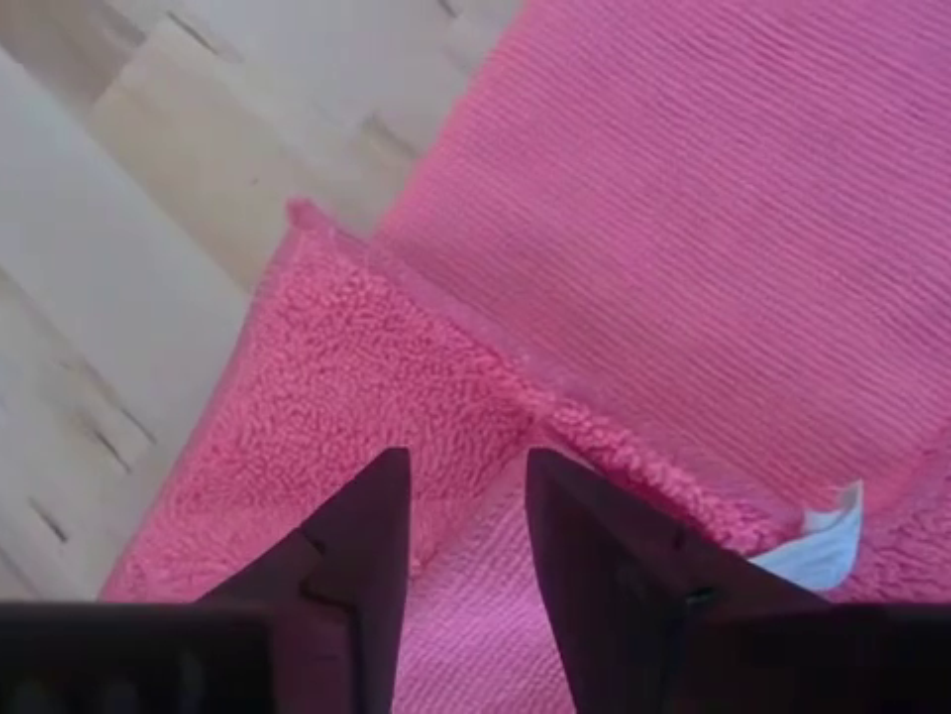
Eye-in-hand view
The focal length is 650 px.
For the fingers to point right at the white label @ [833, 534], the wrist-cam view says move down.
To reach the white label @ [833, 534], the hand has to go right.
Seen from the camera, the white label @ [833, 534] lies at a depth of 118 mm.
